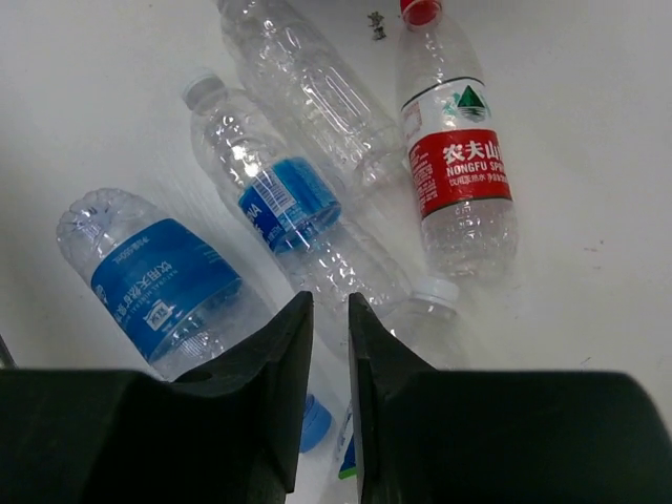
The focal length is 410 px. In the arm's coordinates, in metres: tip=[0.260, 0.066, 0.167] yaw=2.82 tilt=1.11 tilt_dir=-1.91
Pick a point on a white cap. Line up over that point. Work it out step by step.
White cap: pixel (433, 289)
Spot straight below the gripper: (332, 327)
Error right in the image ≈ 0.065 m
Error up in the image ≈ 0.022 m
Image right, in the arm's axes = (cos(yaw), sin(yaw)) = (cos(2.82), sin(2.82)) = (-0.949, 0.316)
Image up, in the arm's axes = (-sin(yaw), cos(yaw)) = (-0.316, -0.949)
Move = error right * image right + error up * image up = 0.065 * (-0.949, 0.316) + 0.022 * (-0.316, -0.949) = (-0.069, 0.000) m
Goal = tip + move = (0.260, 0.066) + (-0.069, 0.000) = (0.191, 0.066) m
Distance to move = sqrt((-0.069)^2 + 0.000^2) = 0.069 m
Lined up before the move (within 0.02 m)? 0.069 >= 0.02, so no
